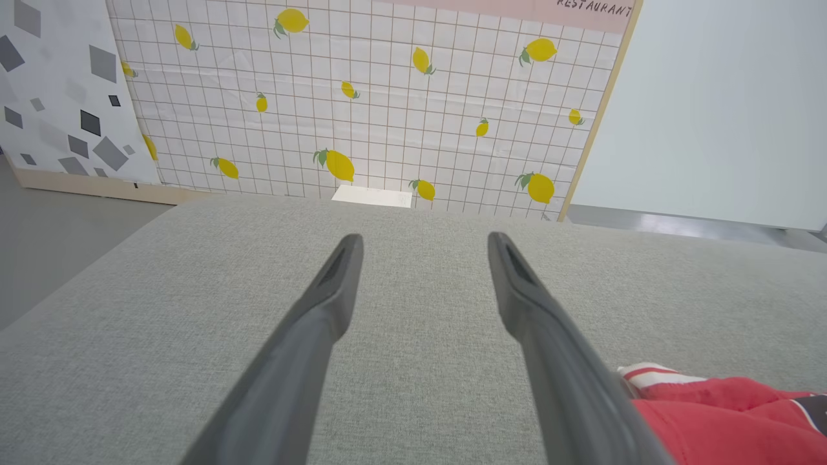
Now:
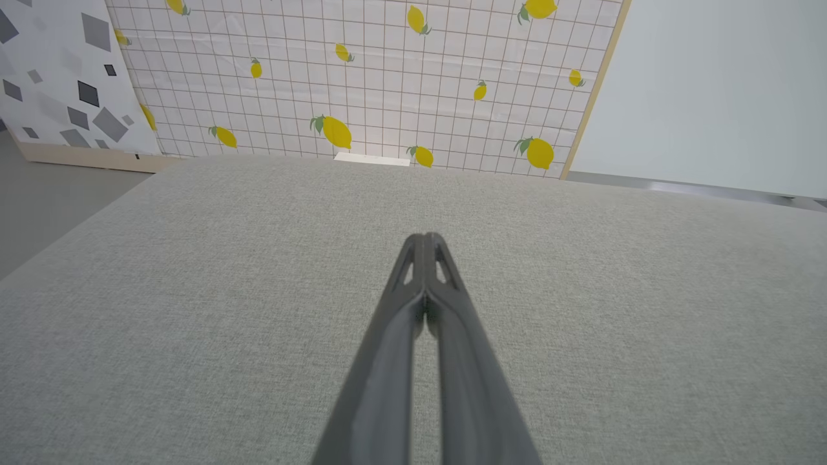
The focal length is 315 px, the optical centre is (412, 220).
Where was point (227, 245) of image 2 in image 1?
[239, 304]
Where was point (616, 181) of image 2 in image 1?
[615, 214]
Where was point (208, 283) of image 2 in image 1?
[221, 350]
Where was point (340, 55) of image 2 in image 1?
[346, 92]
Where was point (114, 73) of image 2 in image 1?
[118, 104]
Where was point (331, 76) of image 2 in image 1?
[336, 112]
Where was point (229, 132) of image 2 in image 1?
[231, 164]
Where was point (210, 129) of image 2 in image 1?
[212, 160]
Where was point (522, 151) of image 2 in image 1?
[523, 186]
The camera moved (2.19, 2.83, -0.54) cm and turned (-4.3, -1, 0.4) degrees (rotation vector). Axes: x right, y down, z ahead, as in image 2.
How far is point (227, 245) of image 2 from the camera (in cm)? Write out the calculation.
Same point in image 1: (239, 304)
Lens distortion: small
Corrected for the turn = (239, 304) rotated by (4.3, 1, -0.4) degrees = (249, 280)
Disparity in y = 280 - 245 = 35 px
Pixels from centre = 280 - 220 = 60 px
Depth = (focal length * move down - pixels from centre * move ahead) / disparity = (315 * 2.83 - 60 * (-0.54)) / 35 = (891.45 - (-32.4)) / 35 = 923.85 / 35 = 26.4 cm
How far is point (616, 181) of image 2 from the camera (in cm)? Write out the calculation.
Same point in image 1: (615, 214)
Lens distortion: small
Corrected for the turn = (615, 214) rotated by (4.3, 1, -0.4) degrees = (624, 189)
Disparity in x = 624 - 616 = 8 px, too small to triangulate
Estimated depth: about 112.9 cm
